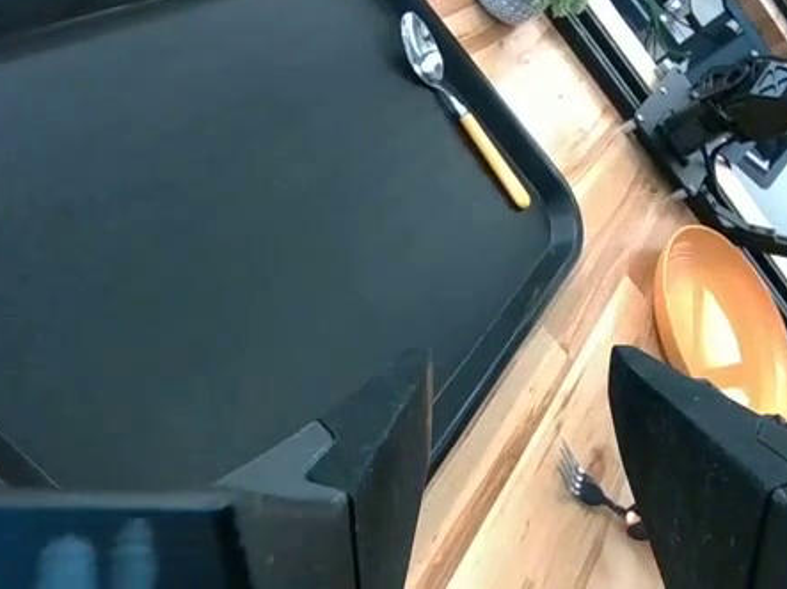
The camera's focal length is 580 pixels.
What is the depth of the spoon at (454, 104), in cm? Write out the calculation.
True size: about 19.3 cm
Opposite edges: (401, 17), (517, 207)
Apparent size = sqrt((517 - 401)^2 + (207 - 17)^2) = 223 px
Depth = focal length * true size / apparent size = 580 * 19.3 / 223 = 50.2 cm
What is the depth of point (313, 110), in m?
0.419
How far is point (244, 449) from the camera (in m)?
0.306
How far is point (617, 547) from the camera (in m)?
0.447
